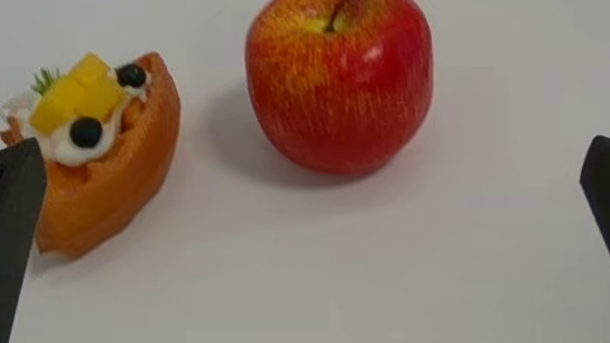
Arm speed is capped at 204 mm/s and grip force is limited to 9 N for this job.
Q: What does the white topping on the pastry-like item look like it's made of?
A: Something like whipped cream
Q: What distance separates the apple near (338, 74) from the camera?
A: Around 0.275 m.
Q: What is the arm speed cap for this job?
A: 204 mm/s
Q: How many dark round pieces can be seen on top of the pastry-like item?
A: Two
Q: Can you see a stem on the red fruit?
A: Yes, a stem is visible at the top of the red fruit.
